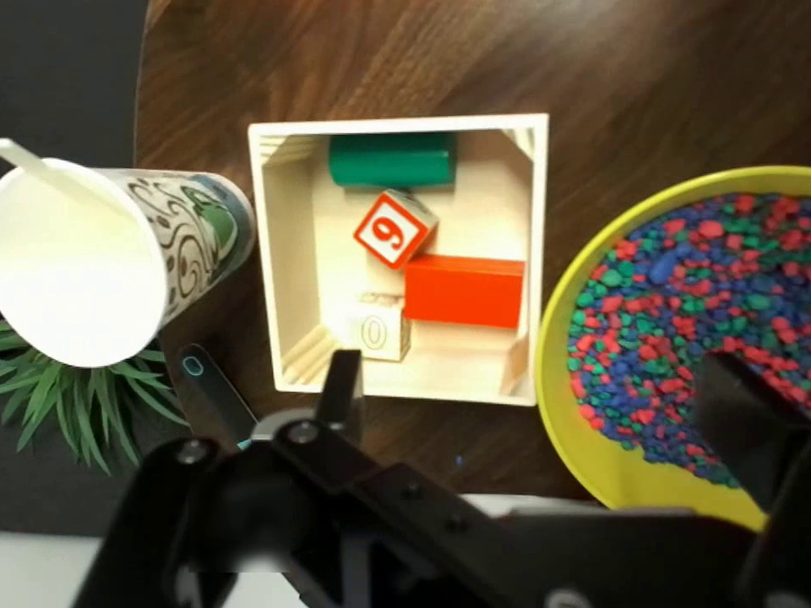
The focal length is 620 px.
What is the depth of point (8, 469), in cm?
111.1
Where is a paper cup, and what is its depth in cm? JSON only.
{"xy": [97, 264], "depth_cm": 26.2}
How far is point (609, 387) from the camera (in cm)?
30.7
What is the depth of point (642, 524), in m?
0.094
